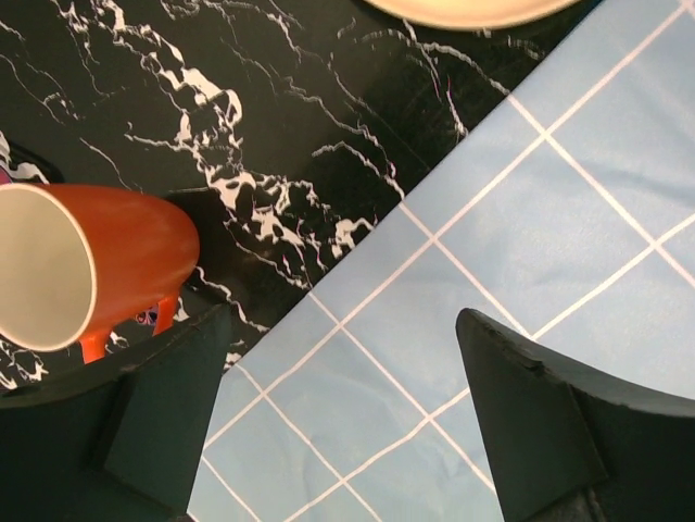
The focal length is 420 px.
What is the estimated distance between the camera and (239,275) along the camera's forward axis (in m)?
0.289

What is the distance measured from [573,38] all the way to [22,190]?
0.929 ft

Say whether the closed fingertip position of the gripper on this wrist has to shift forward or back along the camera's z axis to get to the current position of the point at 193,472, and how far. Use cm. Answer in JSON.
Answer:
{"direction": "back", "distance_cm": 3.2}

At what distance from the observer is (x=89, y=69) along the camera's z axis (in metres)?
0.291

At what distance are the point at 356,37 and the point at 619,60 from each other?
0.139 m

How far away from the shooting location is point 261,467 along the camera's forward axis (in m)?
0.310

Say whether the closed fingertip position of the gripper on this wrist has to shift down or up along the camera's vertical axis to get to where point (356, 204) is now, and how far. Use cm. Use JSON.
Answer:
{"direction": "up", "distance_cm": 5.6}

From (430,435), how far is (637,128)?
0.692ft

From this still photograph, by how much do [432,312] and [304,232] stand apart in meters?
0.095

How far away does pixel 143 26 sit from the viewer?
0.276 m

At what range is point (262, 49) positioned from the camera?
258 mm

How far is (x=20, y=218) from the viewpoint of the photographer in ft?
0.733

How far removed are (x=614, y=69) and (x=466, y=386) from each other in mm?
191

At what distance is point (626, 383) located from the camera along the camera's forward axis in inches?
3.39

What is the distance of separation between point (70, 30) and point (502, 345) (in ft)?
1.136

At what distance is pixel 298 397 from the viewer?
0.956 feet

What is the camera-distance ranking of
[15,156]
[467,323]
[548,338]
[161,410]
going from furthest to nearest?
[15,156] > [548,338] > [467,323] > [161,410]

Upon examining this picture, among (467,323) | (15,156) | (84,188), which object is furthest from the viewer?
(15,156)

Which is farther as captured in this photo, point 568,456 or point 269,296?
point 269,296

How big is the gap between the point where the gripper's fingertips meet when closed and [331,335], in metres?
0.130

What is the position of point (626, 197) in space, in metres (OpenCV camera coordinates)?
(0.146, -0.036, 0.221)

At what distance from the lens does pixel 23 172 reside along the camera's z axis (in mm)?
321

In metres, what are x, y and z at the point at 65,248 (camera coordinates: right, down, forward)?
(-0.174, -0.010, 0.257)

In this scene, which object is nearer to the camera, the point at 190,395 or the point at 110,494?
the point at 110,494

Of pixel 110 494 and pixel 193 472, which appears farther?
pixel 193 472

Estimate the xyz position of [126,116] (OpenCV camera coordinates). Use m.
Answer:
(-0.154, -0.103, 0.290)

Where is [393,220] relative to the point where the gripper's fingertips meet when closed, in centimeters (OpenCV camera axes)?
(2.9, -4.6, 10.5)
